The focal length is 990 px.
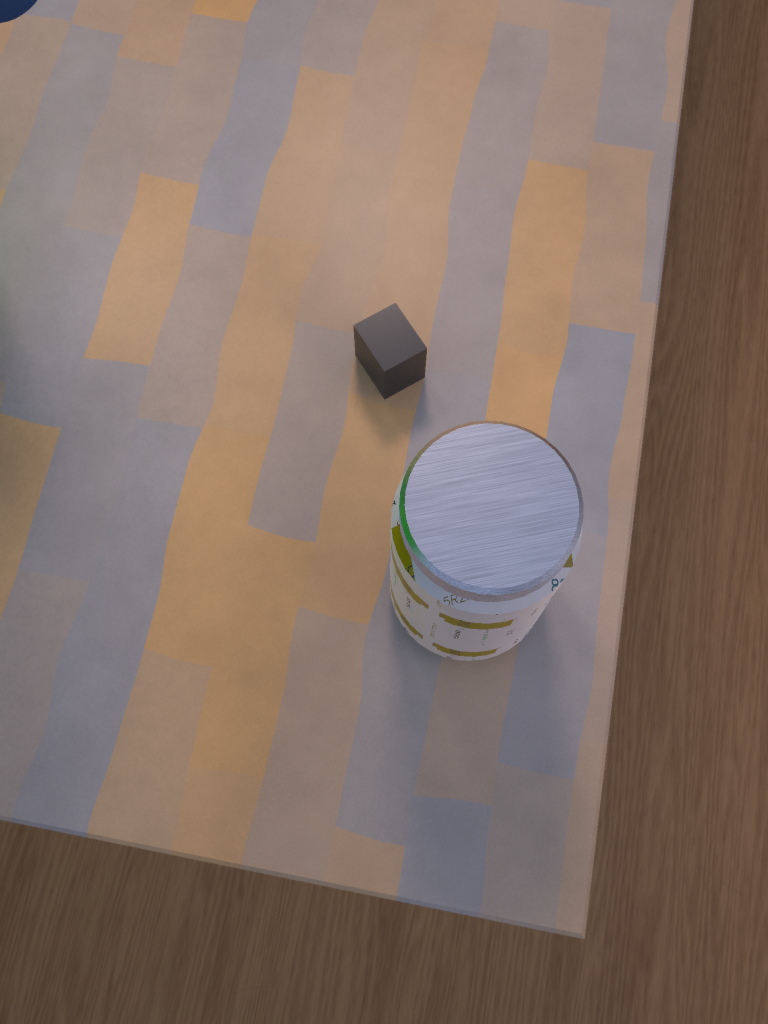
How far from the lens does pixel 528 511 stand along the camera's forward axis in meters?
0.362

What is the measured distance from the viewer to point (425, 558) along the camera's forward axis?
35.7cm

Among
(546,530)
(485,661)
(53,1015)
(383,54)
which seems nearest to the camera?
(546,530)

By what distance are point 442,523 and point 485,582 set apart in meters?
0.027

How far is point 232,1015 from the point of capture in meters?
0.991

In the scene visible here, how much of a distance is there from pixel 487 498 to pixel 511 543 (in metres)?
0.019

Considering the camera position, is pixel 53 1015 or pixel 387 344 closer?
pixel 387 344

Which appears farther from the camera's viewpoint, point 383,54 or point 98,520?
point 383,54

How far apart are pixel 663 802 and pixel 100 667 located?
0.765 m

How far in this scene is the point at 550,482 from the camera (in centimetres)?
36.5

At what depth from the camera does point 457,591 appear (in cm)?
36.0

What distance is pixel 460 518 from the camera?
0.361 metres

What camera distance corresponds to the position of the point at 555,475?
366 mm

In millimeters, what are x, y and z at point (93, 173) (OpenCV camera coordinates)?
(-163, -190, 557)

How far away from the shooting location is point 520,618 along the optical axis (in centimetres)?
39.0

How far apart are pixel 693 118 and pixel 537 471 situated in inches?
45.49

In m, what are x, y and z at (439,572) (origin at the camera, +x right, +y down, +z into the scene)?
(0.020, 0.022, 0.355)
